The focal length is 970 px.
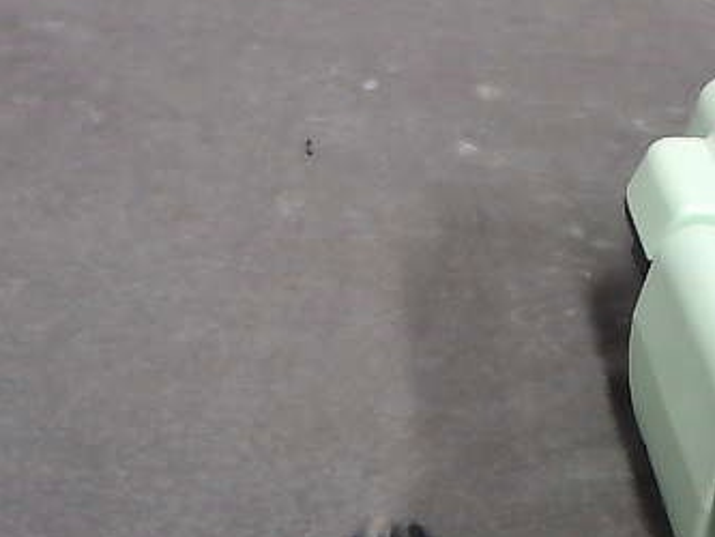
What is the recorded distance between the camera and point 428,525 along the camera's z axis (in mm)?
269

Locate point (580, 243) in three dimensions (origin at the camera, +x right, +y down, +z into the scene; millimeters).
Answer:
(92, -10, 399)

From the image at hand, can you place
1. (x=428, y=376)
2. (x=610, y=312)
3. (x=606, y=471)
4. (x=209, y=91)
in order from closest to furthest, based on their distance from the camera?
(x=606, y=471) → (x=428, y=376) → (x=610, y=312) → (x=209, y=91)

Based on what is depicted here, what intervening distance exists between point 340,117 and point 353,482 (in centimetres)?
24.9

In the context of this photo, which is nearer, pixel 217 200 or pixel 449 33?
pixel 217 200

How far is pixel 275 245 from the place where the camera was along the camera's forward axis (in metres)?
0.385

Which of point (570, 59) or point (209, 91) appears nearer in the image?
point (209, 91)

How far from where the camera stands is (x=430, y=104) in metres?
0.508

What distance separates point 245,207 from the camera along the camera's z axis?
409 millimetres

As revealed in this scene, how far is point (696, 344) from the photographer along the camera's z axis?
237 mm

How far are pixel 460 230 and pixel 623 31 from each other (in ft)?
0.927

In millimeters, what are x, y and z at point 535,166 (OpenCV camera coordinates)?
(83, -47, 455)

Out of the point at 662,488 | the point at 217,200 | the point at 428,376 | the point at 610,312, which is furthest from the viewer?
the point at 217,200

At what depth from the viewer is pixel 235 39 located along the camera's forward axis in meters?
0.568

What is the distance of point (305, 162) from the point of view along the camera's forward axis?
446 millimetres

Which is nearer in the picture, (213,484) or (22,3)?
(213,484)

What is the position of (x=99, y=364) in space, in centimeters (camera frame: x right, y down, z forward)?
(-8.4, 3.1, 32.0)

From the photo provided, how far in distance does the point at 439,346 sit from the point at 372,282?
4.5 centimetres

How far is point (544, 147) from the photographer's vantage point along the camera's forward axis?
0.473 m

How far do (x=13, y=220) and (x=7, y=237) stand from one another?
1.3cm

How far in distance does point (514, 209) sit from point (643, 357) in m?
0.150

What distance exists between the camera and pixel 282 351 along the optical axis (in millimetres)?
330

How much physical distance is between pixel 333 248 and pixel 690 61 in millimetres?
304
